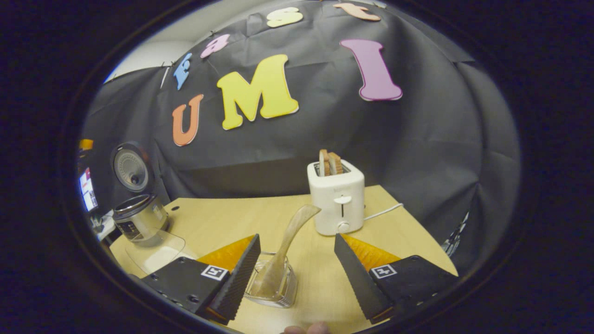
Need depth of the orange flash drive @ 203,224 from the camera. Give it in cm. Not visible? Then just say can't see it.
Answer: can't see it
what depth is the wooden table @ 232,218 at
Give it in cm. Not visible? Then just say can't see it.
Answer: 50.6 cm
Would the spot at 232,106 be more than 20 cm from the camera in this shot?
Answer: Yep
